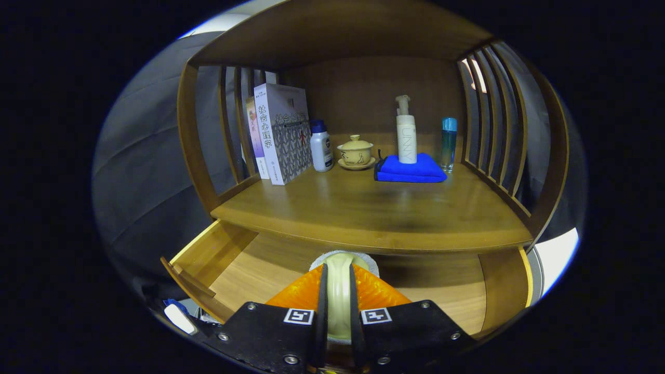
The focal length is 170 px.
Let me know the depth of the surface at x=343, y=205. 24.9 cm
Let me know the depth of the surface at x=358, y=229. 19.5 cm
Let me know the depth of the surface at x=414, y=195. 25.0 cm
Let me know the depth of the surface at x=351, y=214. 22.6 cm
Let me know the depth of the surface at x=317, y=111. 43.4 cm
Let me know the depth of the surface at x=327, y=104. 41.5 cm
